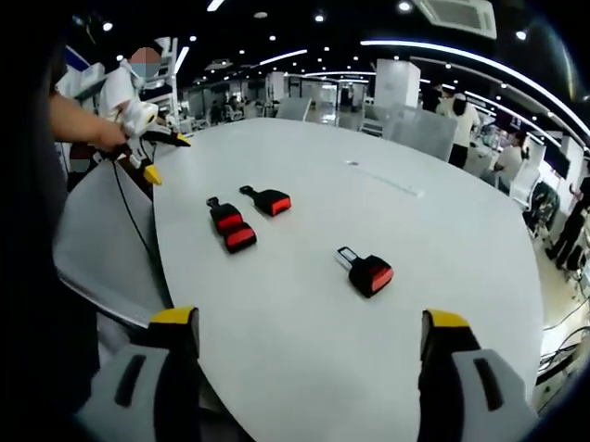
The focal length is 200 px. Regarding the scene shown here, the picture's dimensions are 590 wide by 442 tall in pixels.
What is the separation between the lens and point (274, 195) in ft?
1.262

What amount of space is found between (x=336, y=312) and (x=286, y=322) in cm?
6.2

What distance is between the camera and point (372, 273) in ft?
0.744

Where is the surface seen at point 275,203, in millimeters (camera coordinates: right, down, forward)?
(-36, -33, 369)

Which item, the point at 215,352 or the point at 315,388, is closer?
the point at 315,388

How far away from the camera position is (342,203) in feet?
1.369

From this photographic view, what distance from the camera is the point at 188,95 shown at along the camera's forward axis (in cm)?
473.0

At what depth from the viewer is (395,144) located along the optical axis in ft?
3.081

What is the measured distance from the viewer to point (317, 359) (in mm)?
170

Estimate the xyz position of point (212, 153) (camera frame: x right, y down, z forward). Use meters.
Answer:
(-0.369, -0.304, 0.785)

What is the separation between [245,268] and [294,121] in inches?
57.14

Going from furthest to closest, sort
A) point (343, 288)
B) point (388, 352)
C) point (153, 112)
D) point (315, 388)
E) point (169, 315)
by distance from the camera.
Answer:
point (153, 112), point (343, 288), point (388, 352), point (315, 388), point (169, 315)

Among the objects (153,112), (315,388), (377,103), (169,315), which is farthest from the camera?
(377,103)

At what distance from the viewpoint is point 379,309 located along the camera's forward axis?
214 millimetres

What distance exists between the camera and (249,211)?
39.6cm

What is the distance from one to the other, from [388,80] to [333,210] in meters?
4.597

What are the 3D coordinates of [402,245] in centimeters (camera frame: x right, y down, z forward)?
(19.0, 4.2, 30.8)

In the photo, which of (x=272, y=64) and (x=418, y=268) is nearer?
(x=418, y=268)

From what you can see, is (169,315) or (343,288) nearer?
(169,315)

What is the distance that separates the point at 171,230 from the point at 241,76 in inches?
277.13

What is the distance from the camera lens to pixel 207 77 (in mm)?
4670

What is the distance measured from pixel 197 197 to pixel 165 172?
349 millimetres

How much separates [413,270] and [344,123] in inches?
214.30
